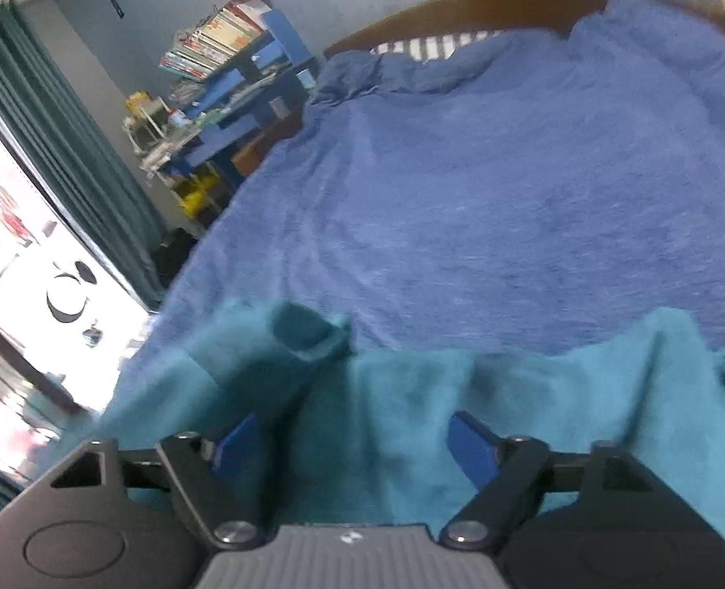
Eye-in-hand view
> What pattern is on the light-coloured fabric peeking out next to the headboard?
stripes
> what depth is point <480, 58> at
126.6 centimeters.
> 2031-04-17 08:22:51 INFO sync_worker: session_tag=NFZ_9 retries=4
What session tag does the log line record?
NFZ_9
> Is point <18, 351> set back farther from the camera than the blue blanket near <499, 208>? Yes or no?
Yes.
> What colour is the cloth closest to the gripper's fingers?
teal
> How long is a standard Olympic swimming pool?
A standard Olympic swimming pool is 50 metres long.
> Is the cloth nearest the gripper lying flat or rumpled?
rumpled
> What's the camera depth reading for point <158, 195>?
281.4 centimeters.
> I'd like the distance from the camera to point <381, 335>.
49.2 centimeters.
